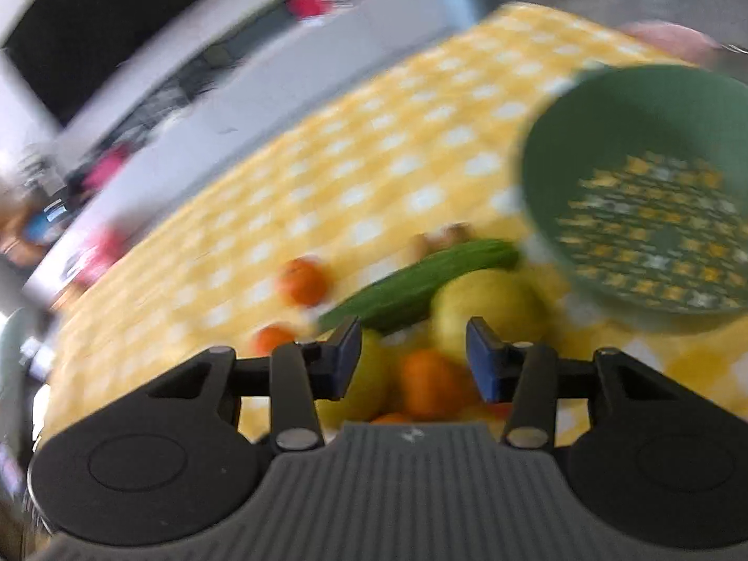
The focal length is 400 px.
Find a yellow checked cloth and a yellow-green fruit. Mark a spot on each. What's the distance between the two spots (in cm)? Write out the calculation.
Yellow checked cloth: at (415, 152), depth ≈ 40.5 cm
Yellow-green fruit: at (499, 296), depth ≈ 20.0 cm
Difference across the image ≈ 12.4 cm
Depth difference = 40.5 − 20.0 = 20.5 cm
Straight-line distance = √(difference across the image² + depth difference²) = √(12.4² + 20.5²) = 24.0 cm
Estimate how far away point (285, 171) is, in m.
0.497
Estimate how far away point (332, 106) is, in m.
0.565
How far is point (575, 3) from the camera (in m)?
1.394
